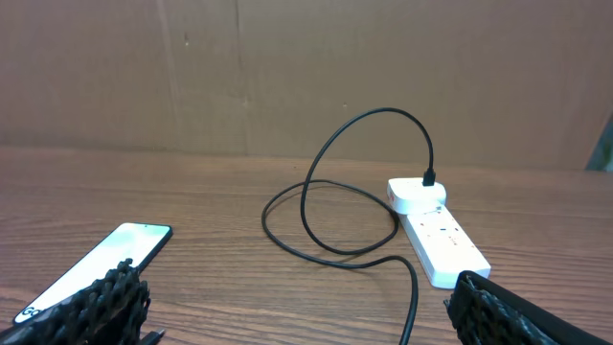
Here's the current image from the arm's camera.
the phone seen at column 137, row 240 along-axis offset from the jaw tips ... 239 mm
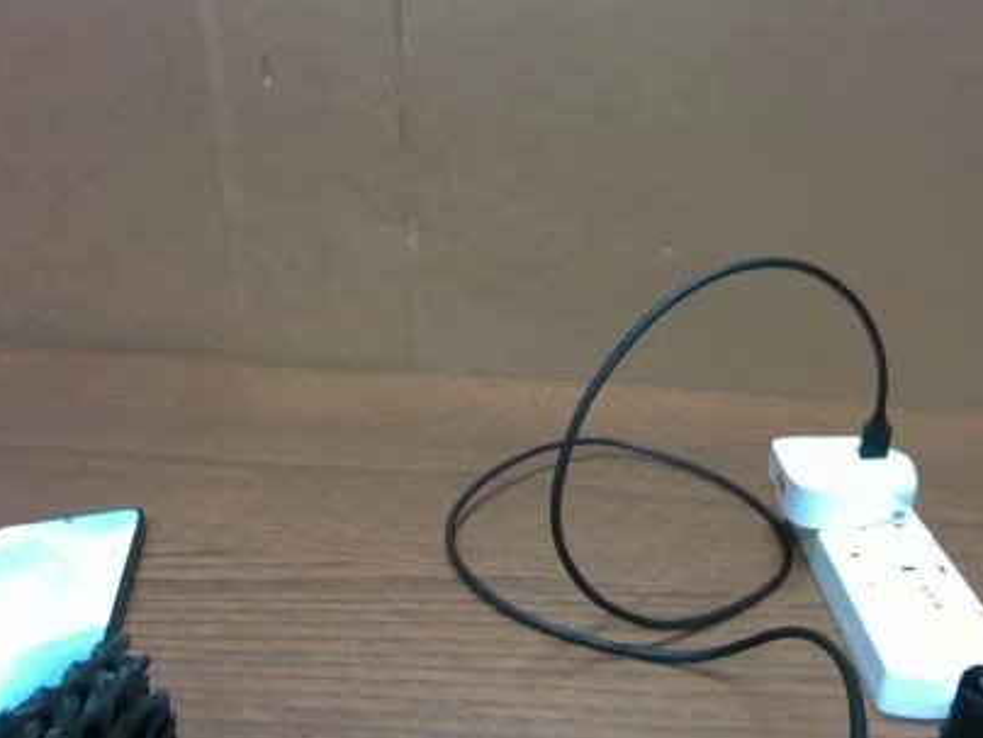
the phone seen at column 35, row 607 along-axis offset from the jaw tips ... 218 mm
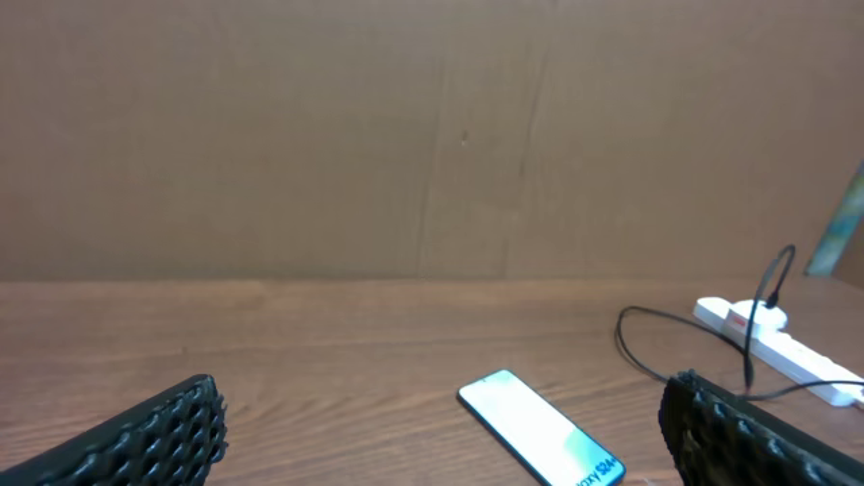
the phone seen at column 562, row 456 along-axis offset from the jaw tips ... 197 mm
